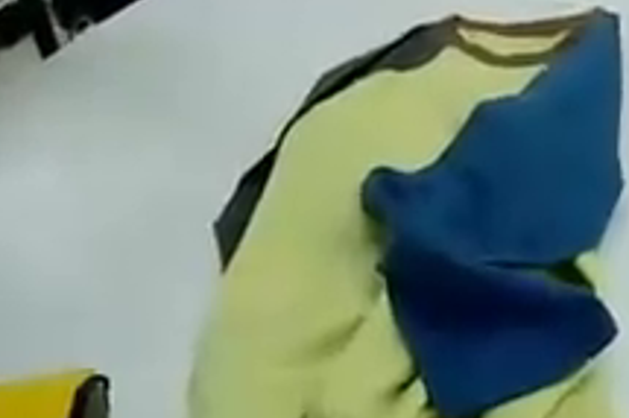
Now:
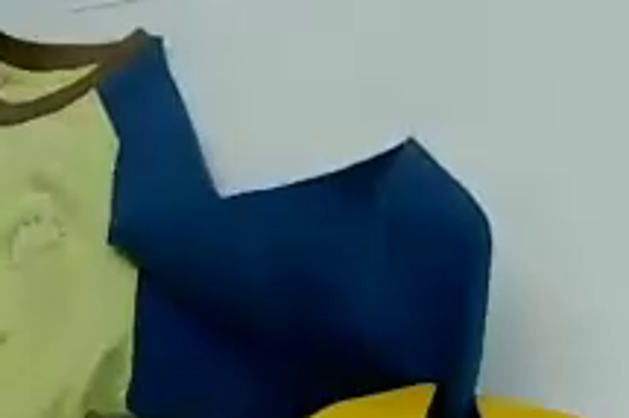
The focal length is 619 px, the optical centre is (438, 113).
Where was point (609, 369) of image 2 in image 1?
out of view
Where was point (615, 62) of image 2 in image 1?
out of view
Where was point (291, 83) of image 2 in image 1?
out of view
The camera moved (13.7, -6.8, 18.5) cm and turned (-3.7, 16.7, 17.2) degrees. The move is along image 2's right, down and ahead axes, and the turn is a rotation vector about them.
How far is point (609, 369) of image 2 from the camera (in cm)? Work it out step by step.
Match in image 1: out of view, so can't triangulate
Estimated depth ≈ 15.6 cm
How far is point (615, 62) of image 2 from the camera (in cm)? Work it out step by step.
Match in image 1: out of view, so can't triangulate
Estimated depth ≈ 25.4 cm
